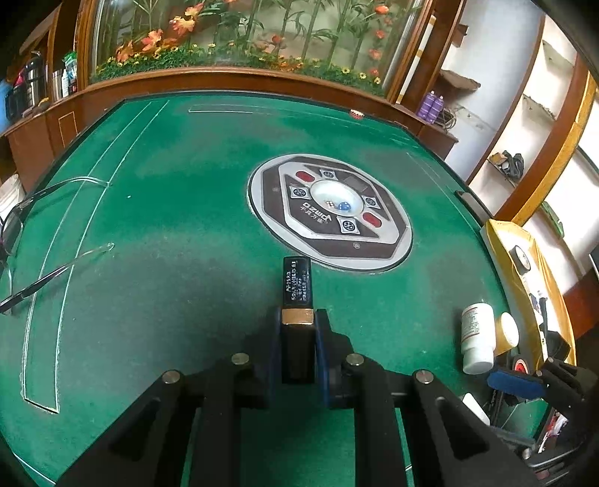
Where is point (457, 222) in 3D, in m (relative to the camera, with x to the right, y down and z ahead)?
(0.259, -0.050, 0.307)

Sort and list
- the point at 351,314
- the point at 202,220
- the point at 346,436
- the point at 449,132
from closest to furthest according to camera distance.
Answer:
1. the point at 346,436
2. the point at 351,314
3. the point at 202,220
4. the point at 449,132

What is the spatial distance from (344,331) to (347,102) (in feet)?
4.310

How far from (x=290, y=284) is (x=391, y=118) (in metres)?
1.491

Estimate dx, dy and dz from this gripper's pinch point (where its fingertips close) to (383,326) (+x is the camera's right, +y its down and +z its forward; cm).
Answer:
(6.6, 2.1, 3.0)

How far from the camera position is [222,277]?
0.155m

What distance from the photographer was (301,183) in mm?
248

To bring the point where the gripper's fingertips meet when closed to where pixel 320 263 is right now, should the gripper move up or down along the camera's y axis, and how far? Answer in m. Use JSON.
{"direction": "up", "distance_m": 0.026}

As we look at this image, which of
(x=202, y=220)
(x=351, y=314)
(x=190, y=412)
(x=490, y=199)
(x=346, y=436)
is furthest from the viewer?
(x=490, y=199)

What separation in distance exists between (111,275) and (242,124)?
0.298 meters

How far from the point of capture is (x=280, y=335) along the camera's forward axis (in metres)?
0.109

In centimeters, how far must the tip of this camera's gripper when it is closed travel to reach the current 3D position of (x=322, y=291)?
4.2

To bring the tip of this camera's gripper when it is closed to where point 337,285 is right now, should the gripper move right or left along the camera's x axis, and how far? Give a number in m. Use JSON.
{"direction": "right", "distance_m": 0.031}

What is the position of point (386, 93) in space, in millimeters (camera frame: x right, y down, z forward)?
(547, -989, 1098)

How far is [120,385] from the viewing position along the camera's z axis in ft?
0.292

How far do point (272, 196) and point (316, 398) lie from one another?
179 millimetres

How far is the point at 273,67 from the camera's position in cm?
88.4

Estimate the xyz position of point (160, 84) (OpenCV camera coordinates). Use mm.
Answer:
(-647, -798, 723)

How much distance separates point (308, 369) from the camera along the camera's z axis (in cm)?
10.2

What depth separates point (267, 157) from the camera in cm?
26.9

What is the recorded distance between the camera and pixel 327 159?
30.3 cm

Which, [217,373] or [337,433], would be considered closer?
[217,373]

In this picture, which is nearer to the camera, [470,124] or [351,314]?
[351,314]

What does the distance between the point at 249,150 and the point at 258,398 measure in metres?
0.279

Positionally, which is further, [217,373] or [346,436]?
[346,436]

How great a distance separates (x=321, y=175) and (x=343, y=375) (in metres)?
0.239

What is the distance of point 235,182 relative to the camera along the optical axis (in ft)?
0.731
